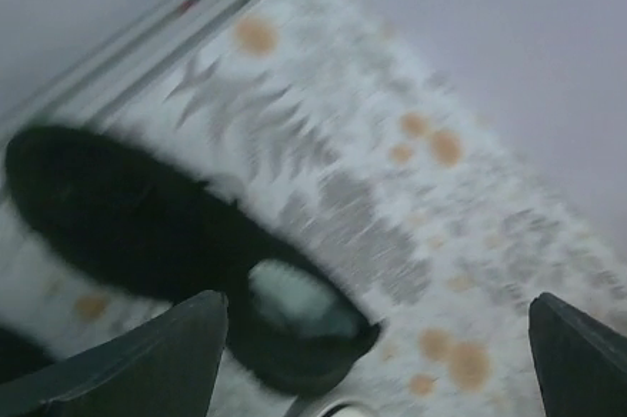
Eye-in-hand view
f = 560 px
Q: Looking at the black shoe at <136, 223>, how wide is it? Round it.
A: around 8 cm
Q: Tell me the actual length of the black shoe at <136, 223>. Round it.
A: around 26 cm
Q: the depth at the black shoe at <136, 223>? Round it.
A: around 35 cm
